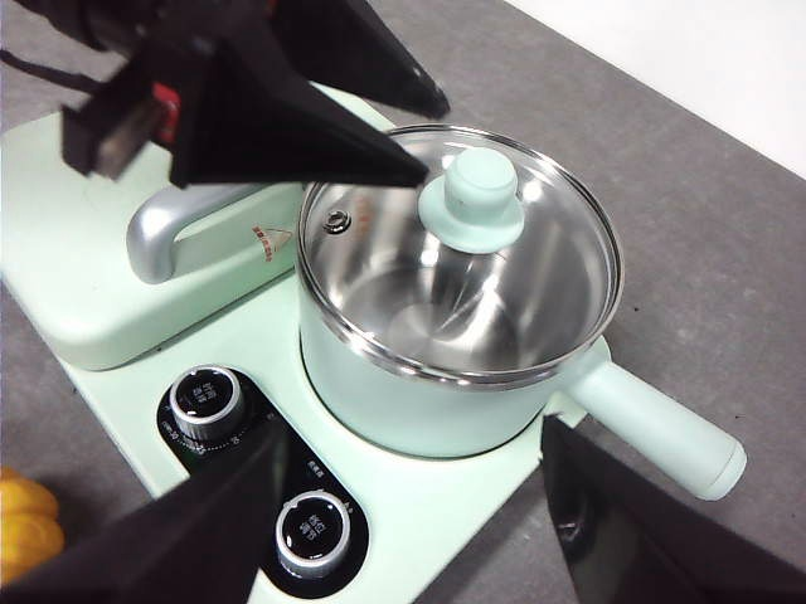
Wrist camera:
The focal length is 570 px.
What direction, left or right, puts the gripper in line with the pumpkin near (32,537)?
left
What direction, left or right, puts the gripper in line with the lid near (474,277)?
right
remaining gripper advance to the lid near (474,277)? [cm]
19.4
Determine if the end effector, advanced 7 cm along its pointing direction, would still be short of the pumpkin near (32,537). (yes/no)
yes
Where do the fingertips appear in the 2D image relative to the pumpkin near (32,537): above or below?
above
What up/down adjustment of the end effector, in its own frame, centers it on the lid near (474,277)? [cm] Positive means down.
3.0
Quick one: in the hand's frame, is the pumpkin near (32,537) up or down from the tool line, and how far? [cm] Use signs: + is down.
12.8
